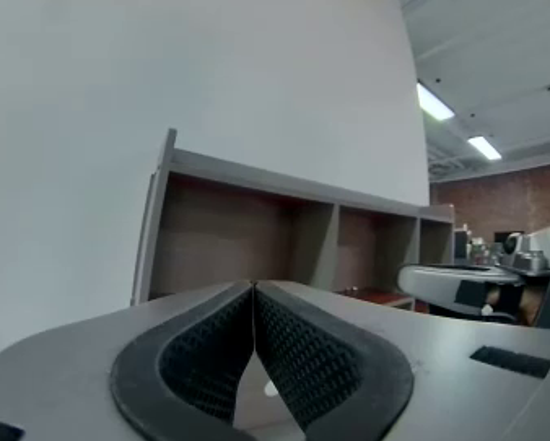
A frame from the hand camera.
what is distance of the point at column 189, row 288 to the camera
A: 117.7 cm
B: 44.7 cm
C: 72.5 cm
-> B
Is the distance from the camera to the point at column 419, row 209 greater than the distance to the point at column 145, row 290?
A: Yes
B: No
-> A
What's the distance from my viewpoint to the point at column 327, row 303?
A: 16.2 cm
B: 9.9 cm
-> B
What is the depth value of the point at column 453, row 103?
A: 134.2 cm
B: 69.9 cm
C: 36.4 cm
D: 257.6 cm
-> D
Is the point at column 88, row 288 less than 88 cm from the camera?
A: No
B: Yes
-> B
